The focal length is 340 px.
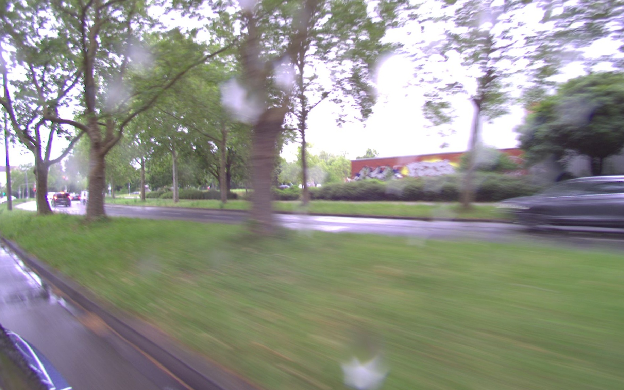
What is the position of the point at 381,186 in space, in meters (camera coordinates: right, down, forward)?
(5.97, -0.74, 29.20)

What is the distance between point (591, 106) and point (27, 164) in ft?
119

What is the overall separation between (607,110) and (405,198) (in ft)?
40.7

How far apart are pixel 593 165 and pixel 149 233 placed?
102ft

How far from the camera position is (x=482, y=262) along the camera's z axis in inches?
234

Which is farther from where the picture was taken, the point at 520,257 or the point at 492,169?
the point at 492,169

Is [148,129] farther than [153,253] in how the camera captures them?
Yes

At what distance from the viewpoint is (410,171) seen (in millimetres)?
32520

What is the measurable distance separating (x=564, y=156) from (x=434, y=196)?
771 cm

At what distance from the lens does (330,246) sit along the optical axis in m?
7.93

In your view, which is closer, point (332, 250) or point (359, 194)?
point (332, 250)

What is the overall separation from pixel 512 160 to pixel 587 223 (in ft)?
65.7

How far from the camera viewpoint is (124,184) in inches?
2360

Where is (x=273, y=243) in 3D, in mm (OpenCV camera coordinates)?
(-788, 970, 6907)

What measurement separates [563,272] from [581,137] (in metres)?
17.9

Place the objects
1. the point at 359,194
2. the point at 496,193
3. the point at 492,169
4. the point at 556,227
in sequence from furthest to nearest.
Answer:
the point at 359,194 → the point at 492,169 → the point at 496,193 → the point at 556,227

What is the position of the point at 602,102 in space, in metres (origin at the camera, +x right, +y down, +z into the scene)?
(15.28, -4.72, 18.04)

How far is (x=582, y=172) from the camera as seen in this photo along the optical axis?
2906 cm

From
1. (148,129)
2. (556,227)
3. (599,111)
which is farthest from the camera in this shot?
(148,129)

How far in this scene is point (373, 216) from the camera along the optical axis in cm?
2044

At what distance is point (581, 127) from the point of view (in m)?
18.7

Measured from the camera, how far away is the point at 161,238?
38.3 feet

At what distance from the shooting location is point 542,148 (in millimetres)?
21708
